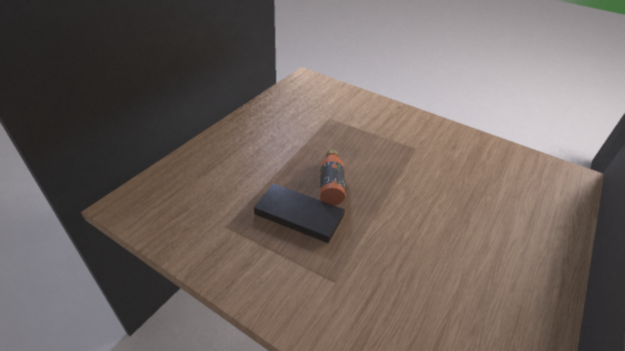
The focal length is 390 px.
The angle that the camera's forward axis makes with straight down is 47°.
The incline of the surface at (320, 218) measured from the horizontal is 0°.
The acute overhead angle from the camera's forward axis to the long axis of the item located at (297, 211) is 67°.
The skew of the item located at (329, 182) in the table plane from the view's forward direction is 0°.
